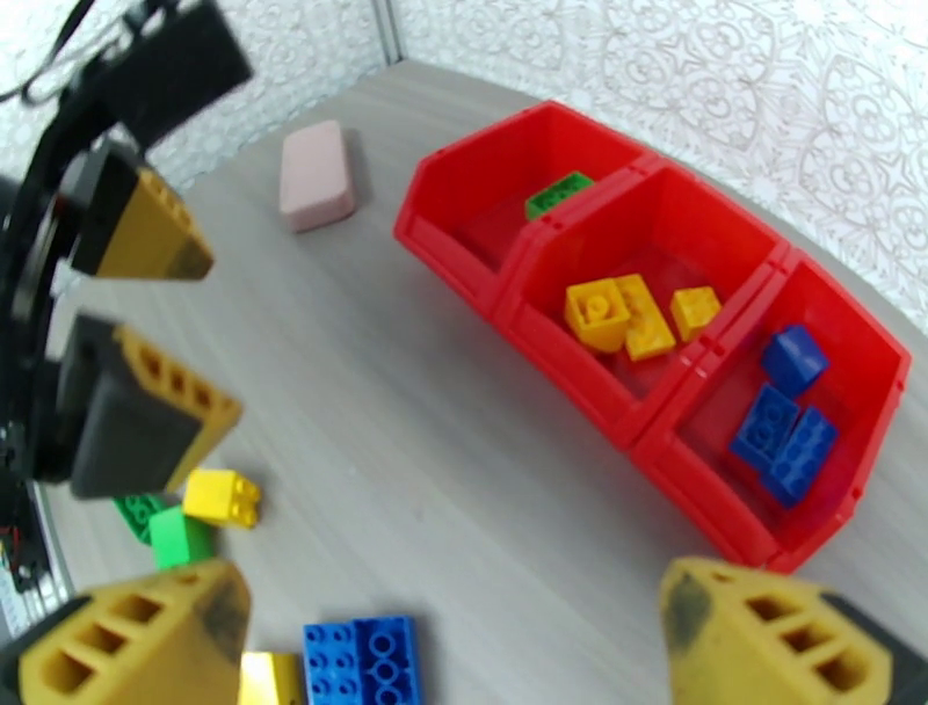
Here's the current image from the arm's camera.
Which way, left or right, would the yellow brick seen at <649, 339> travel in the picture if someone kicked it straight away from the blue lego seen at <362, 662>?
right
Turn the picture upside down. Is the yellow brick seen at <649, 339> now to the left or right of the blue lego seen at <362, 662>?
left
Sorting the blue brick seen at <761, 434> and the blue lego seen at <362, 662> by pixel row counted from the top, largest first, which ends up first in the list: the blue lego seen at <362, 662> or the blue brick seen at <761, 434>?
the blue lego
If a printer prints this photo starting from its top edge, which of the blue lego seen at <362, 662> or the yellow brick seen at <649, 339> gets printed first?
the yellow brick
